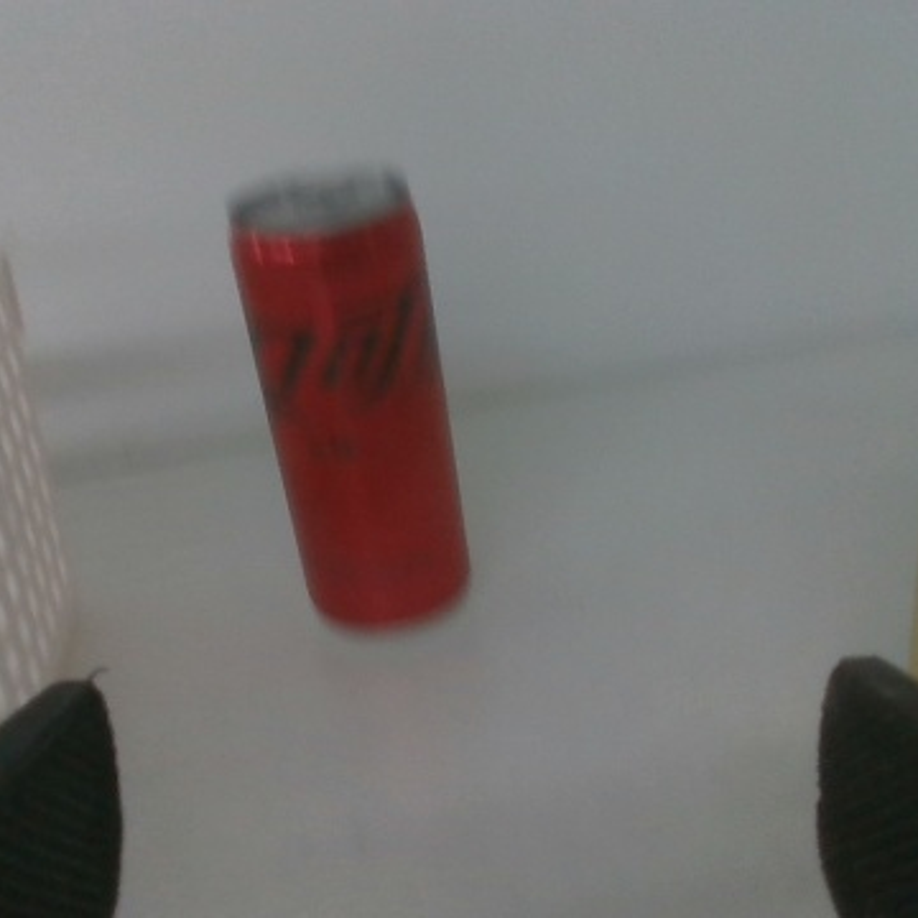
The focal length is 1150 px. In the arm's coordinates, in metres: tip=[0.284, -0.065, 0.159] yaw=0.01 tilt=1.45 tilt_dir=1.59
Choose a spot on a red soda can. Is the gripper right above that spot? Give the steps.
Red soda can: pixel (322, 228)
Going straight down, the gripper lands: below the image
Error right in the image ≈ -0.033 m
Error up in the image ≈ 0.214 m
Image right, in the arm's axes = (cos(yaw), sin(yaw)) = (cos(0.01), sin(0.01)) = (1.000, 0.010)
Image up, in the arm's axes = (-sin(yaw), cos(yaw)) = (-0.010, 1.000)
Move = error right · image right + error up · image up = -0.033 · (1.000, 0.010) + 0.214 · (-0.010, 1.000) = (-0.035, 0.214) m
Target = tip + move = (0.284, -0.065) + (-0.035, 0.214) = (0.249, 0.149) m
Distance to move = √((-0.035)² + 0.214²) = 0.217 m
Lined up (within 0.02 m)? 0.217 ≥ 0.02, so no
